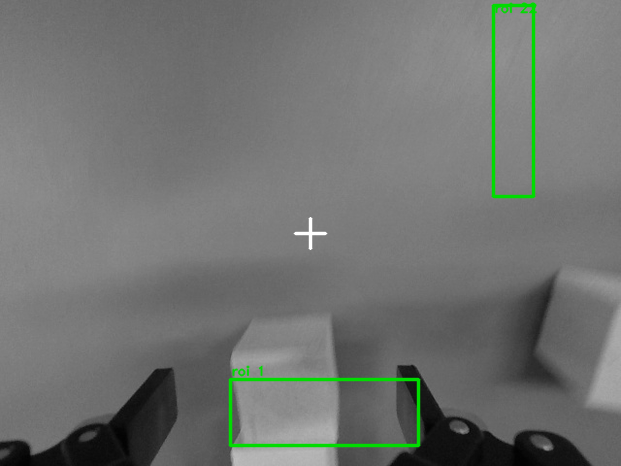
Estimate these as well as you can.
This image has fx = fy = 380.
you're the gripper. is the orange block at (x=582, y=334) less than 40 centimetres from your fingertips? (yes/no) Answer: yes
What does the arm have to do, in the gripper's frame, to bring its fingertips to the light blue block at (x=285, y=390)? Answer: 0.4 centimetres left, 3.4 centimetres down, 4.5 centimetres forward
